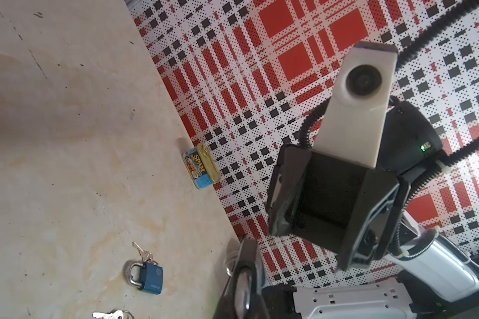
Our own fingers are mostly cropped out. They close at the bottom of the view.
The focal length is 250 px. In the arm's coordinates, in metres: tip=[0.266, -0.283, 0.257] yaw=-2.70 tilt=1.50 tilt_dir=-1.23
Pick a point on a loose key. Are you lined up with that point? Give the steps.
Loose key: pixel (109, 318)
Going straight down, the gripper lands: below the picture
Offset right in the picture: about 0.101 m
Offset up in the picture: about 0.108 m
Picture right, in the arm's axes = (cos(yaw), sin(yaw)) = (cos(-2.70), sin(-2.70)) = (-0.904, -0.427)
Picture up, in the arm's axes = (-sin(yaw), cos(yaw)) = (0.427, -0.904)
Move = offset right * picture right + offset up * picture up = 0.101 * (-0.904, -0.427) + 0.108 * (0.427, -0.904) = (-0.045, -0.141) m
New position = tip + move = (0.266, -0.283) + (-0.045, -0.141) = (0.221, -0.424) m
Length of the move = sqrt((-0.045)^2 + (-0.141)^2) = 0.148 m
Lined up (within 0.02 m)? 0.148 >= 0.02, so no
